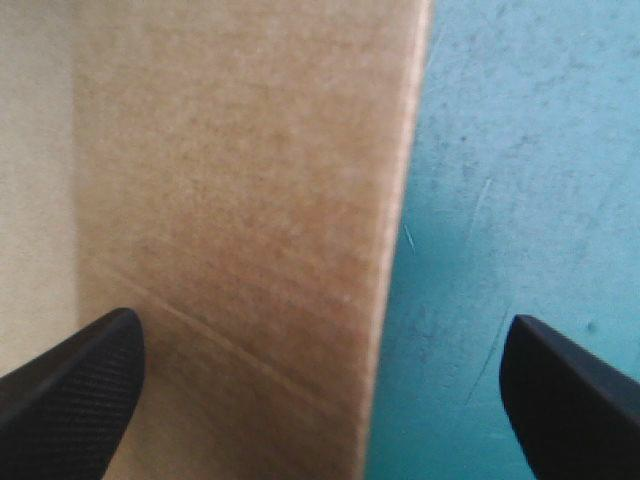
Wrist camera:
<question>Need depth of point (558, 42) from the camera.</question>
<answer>roughly 7 in</answer>
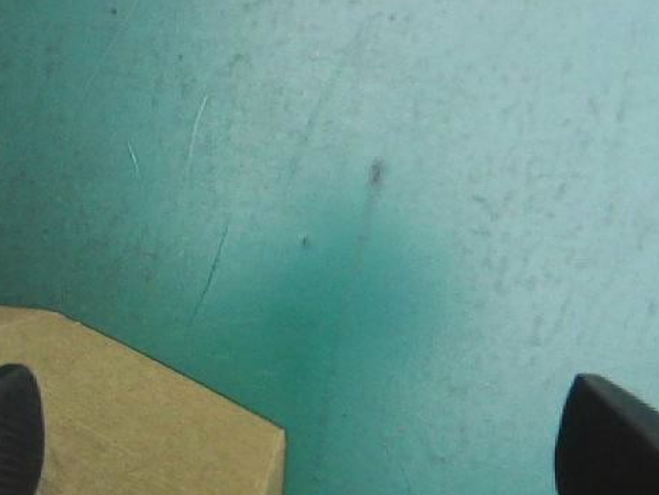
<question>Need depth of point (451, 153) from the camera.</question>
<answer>roughly 10 in</answer>
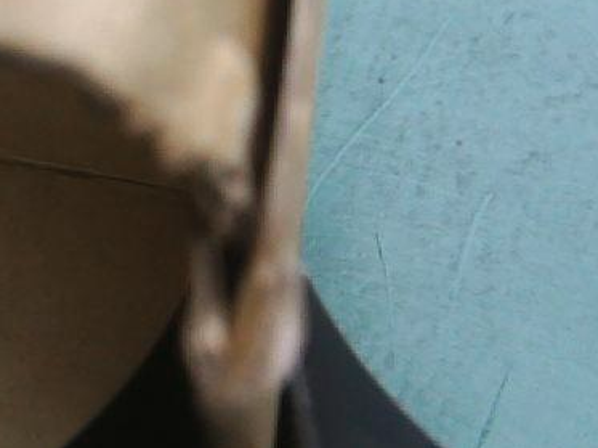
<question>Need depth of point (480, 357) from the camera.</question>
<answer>roughly 9 in</answer>
